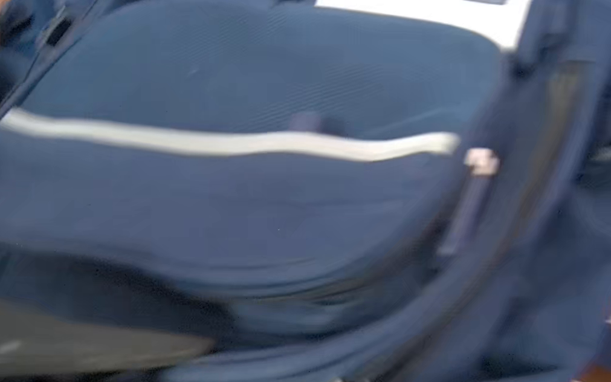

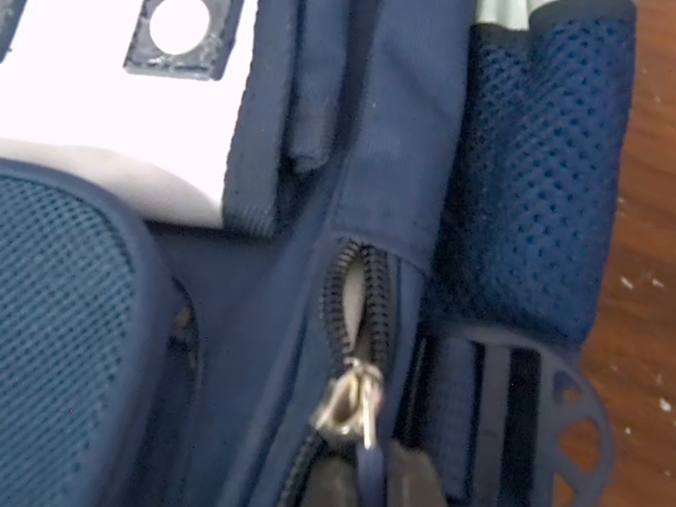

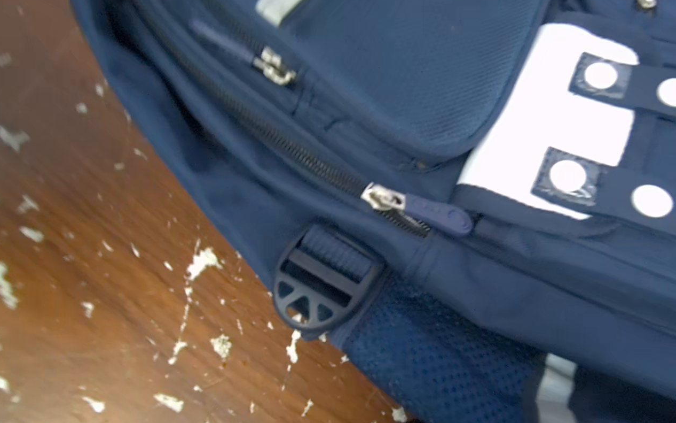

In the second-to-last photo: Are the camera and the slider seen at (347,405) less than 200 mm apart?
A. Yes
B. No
A
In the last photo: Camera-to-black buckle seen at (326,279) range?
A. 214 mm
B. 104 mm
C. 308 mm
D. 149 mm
D
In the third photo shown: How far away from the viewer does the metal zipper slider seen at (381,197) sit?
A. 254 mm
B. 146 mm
B
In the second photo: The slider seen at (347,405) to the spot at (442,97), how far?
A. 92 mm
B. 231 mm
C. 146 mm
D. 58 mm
D
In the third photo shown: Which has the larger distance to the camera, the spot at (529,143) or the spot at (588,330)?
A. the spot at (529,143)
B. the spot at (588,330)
A
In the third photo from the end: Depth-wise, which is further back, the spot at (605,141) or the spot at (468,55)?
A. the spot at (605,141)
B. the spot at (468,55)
A
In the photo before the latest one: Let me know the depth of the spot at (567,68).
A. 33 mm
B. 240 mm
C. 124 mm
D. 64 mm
C
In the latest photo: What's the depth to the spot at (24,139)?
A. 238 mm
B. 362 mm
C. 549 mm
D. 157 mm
A
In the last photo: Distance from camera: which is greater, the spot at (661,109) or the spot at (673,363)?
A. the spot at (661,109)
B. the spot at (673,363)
A
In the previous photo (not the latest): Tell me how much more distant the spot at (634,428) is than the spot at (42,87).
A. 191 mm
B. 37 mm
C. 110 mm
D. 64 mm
D
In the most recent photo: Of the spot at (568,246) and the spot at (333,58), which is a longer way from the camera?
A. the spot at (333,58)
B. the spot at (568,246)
A
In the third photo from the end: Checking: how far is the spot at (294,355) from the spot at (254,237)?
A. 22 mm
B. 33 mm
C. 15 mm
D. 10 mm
B
